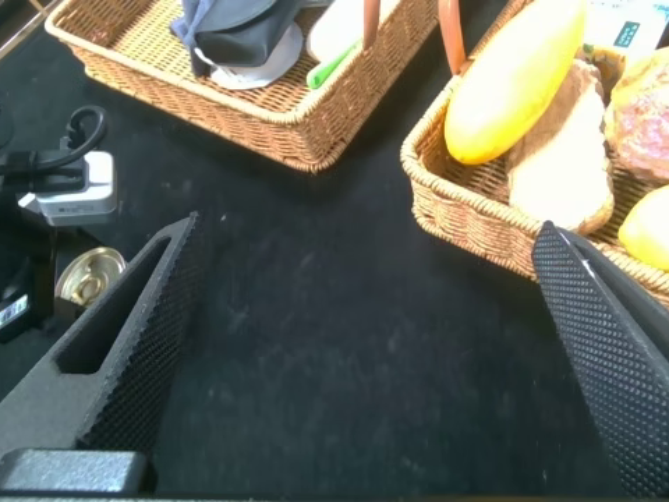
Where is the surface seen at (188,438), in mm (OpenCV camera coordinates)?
(-102, 131, 314)

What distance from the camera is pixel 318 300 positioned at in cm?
33.7

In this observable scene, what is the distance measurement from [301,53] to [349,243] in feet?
0.743

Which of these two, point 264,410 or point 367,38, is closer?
point 264,410

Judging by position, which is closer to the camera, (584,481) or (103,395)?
(103,395)

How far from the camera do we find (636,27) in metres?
0.314

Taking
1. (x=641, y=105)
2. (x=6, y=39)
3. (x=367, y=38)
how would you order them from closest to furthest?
(x=641, y=105) → (x=367, y=38) → (x=6, y=39)

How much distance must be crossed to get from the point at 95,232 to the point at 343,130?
25.5cm

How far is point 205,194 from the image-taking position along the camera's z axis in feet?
1.367

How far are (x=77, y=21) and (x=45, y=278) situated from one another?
39.7cm

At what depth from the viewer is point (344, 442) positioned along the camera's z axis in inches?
11.25

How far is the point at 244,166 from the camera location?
42.0 cm

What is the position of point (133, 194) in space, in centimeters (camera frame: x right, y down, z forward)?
(-19.7, -5.5, 44.2)

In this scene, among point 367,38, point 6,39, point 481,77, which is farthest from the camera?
point 6,39

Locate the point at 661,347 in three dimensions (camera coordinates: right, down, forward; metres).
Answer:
(0.065, 0.019, 0.089)

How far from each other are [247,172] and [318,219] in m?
0.093

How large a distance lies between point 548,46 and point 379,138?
0.505 feet

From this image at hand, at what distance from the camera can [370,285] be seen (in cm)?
33.1

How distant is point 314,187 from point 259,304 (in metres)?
0.110

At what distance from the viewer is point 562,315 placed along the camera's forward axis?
0.114 m

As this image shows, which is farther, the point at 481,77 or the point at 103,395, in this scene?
the point at 481,77

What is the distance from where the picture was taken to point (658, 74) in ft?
0.764

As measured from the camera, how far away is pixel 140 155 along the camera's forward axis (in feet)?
1.536
